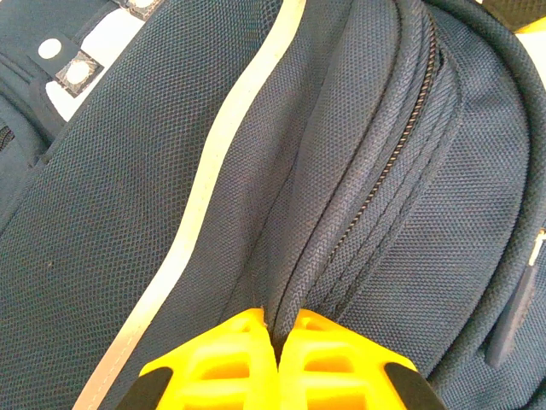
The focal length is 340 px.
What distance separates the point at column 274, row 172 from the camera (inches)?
roughly 4.2 in
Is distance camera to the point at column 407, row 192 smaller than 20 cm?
yep
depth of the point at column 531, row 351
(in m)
roughly 0.095 m
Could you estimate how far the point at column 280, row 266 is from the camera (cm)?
roughly 8.3 cm
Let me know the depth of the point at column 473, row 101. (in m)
roughly 0.092 m
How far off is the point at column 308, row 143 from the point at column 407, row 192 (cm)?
roughly 2.9 cm
